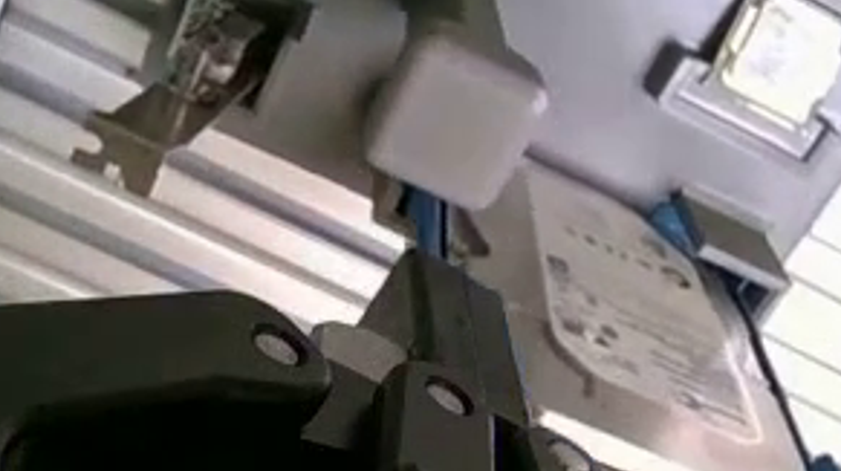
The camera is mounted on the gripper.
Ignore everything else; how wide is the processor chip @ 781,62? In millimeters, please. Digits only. 35
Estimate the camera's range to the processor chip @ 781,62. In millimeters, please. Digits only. 338
